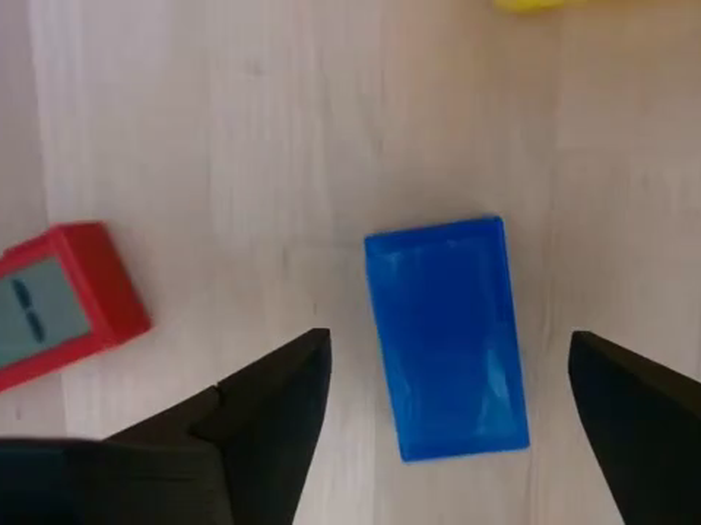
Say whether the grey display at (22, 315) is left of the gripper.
Yes.
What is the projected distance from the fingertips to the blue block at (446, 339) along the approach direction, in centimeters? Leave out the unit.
1.0
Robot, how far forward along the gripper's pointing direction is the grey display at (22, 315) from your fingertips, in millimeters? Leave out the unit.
17
